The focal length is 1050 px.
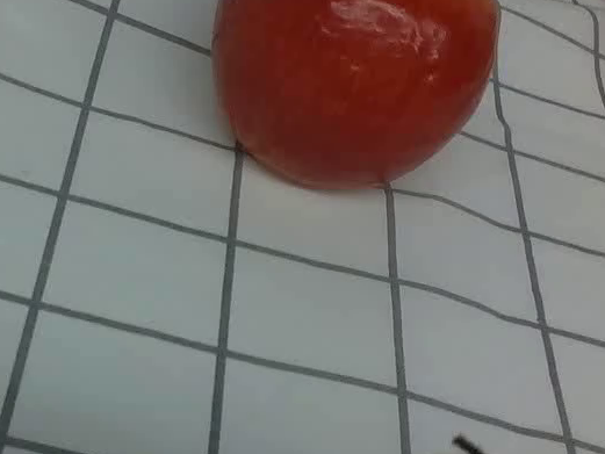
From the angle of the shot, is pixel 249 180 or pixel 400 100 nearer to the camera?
pixel 400 100

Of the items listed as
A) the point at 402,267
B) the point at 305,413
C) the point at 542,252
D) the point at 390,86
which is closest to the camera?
the point at 305,413

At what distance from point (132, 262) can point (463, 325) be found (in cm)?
9.1

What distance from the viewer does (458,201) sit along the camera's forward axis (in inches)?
12.74

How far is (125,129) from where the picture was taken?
11.37 inches

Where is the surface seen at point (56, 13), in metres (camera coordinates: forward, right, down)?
(0.313, -0.074, -0.065)

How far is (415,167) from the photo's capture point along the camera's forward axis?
29.9 centimetres

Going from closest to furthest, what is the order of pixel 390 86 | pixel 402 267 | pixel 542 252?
pixel 390 86
pixel 402 267
pixel 542 252

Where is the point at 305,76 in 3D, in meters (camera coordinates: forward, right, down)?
(0.264, 0.001, -0.037)

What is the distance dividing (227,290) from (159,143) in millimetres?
53

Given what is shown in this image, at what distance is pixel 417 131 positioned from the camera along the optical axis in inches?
10.96

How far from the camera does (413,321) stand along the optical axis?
279 millimetres

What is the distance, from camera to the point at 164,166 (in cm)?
28.4

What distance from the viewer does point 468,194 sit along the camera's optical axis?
0.328 meters

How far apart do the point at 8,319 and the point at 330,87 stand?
0.320 feet

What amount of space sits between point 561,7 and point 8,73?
0.799 feet

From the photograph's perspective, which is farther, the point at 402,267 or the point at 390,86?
the point at 402,267

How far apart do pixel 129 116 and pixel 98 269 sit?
0.198ft

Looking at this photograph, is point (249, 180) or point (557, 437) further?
point (249, 180)

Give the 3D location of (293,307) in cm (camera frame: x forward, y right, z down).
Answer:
(26.6, -0.2, 2.0)

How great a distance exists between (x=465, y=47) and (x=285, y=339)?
0.283 feet

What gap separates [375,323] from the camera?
27.3cm

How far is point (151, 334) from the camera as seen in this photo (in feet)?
0.793
